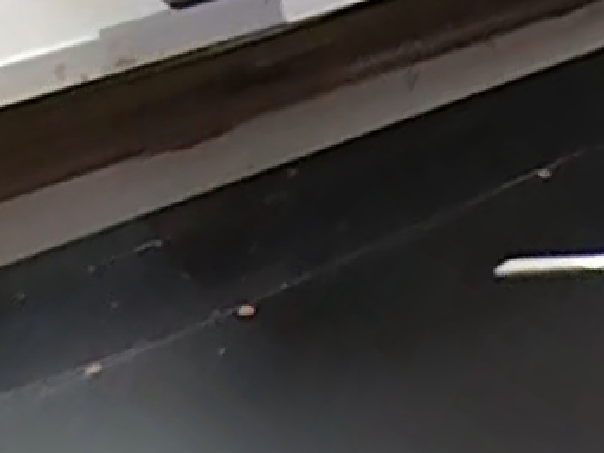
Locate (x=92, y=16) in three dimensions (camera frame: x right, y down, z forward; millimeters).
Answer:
(-168, -169, 896)

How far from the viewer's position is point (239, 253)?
770mm

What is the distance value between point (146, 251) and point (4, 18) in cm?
24.6

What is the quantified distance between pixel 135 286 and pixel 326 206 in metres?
0.15

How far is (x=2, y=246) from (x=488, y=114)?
50.9cm

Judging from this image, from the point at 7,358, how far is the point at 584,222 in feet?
1.30

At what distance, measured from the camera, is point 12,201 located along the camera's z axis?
1138 mm

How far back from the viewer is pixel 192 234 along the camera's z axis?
2.644ft

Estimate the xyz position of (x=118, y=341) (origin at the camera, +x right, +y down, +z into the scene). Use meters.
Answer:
(-0.115, 0.072, 0.703)

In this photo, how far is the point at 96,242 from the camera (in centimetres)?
80.7

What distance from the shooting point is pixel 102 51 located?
77.2cm

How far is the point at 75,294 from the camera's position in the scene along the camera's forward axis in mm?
757

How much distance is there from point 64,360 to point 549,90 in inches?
23.70

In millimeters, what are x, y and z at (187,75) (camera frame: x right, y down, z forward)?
(-119, -159, 1166)

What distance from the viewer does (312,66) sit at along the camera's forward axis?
120.3cm

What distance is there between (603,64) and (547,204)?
0.34 metres

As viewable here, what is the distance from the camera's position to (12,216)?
1.13 meters

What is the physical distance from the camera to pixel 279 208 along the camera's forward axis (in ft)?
2.65
